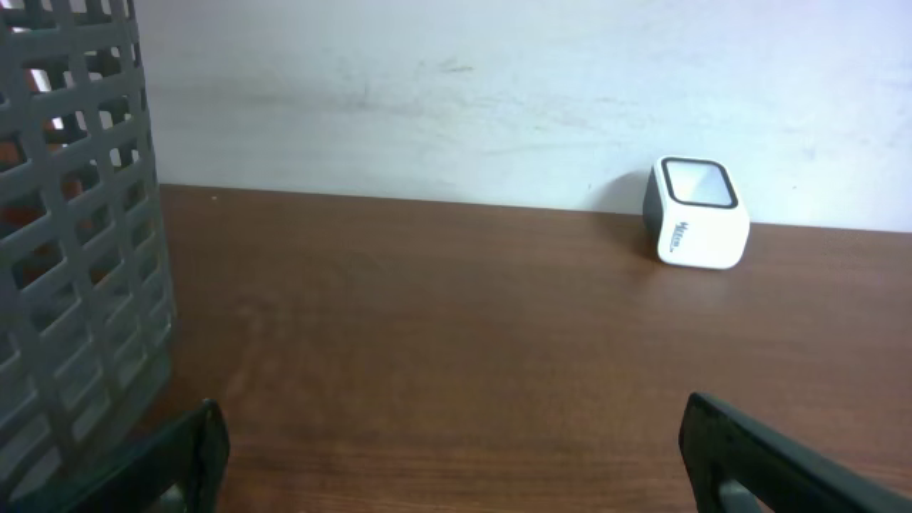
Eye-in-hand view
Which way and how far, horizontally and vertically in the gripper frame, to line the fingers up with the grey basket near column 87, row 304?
7.1 inches to the left, 1.8 inches down.
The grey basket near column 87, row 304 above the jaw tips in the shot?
Yes.
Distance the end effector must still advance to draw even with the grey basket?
4.7 inches.
